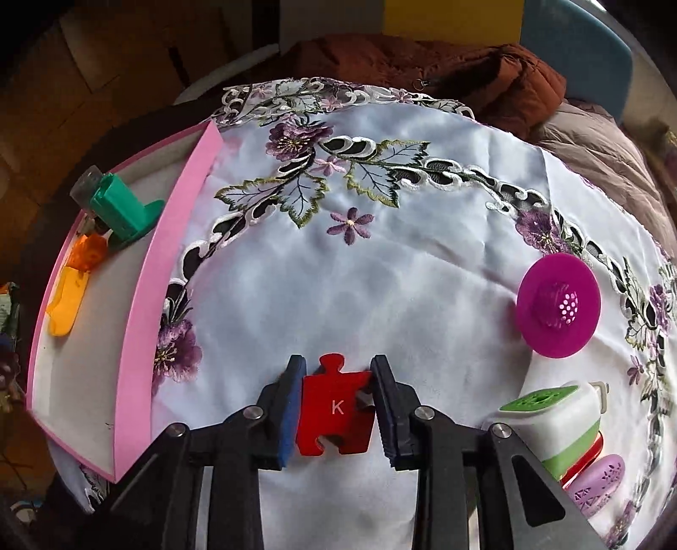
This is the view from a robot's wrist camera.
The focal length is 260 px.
**Question:** distance camera pixel 344,199
(in m)
**Answer:** The distance from the camera to pixel 344,199 comes out to 0.164m.

**Question:** What's the z-distance of pixel 155,194 from the camera, in m?
**Answer:** Looking through the camera, pixel 155,194 is about 0.196m away.

**Question:** From where this photo was taken, how far away is pixel 199,358, in m?
**Answer:** The distance from the camera to pixel 199,358 is 0.127m.

**Question:** Give the depth of pixel 251,104 relative to the camera. (in m)
**Answer:** Pixel 251,104 is at a depth of 0.237m.

**Question:** Which is closer to where the photo was taken from, pixel 315,99 or pixel 430,245?
**Answer:** Of pixel 315,99 and pixel 430,245, the shallower in depth is pixel 430,245.

**Question:** depth from camera for pixel 257,423
(in m)
**Answer:** Relative to the camera, pixel 257,423 sits at a depth of 0.072m.

